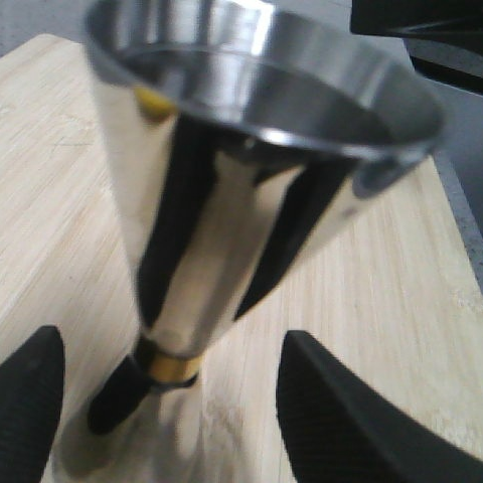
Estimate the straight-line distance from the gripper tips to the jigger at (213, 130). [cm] Roughly 8.0cm.
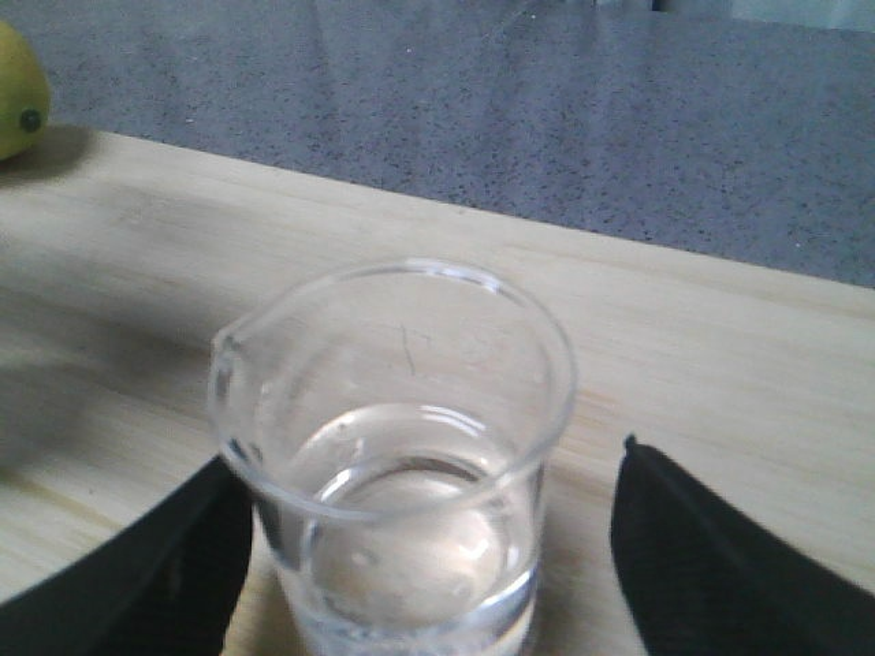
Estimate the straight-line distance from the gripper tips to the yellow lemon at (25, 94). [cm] Roughly 23.0cm.
